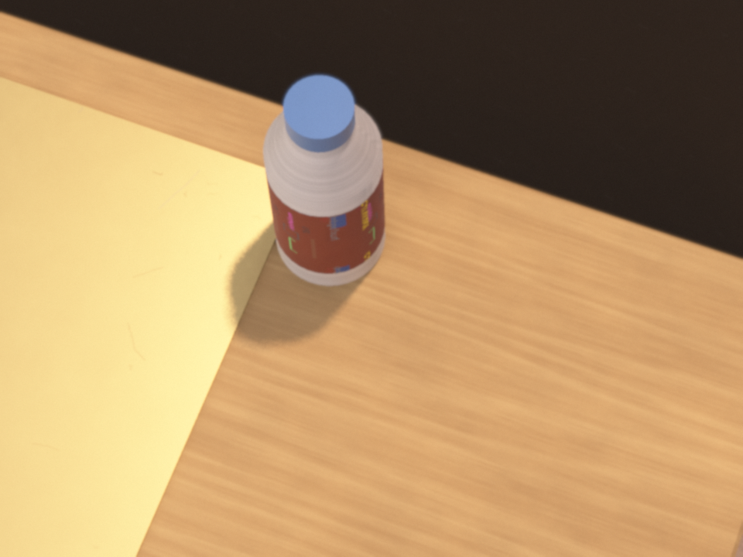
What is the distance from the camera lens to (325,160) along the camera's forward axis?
2.961ft

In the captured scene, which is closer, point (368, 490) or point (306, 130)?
point (306, 130)

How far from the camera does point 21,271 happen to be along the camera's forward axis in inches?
39.79

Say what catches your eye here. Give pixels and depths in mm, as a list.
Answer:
- bottle (326,183): 911 mm

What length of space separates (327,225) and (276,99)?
3.241ft

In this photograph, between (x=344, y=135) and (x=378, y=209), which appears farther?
(x=378, y=209)

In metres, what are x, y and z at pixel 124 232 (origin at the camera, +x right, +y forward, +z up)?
(-0.118, 1.017, 0.022)

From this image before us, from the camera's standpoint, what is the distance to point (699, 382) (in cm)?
98.5

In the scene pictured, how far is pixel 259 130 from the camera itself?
3.410 feet

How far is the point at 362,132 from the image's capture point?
912mm

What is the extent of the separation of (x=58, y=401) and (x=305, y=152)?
0.598 ft

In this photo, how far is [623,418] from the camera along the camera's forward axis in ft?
3.21

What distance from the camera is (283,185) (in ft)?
3.02

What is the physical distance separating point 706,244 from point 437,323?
2.949ft

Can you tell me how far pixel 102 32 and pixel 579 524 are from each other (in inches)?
42.34

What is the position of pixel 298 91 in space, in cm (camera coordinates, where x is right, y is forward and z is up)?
(-3.1, 89.3, 7.9)

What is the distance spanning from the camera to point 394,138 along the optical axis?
1897mm
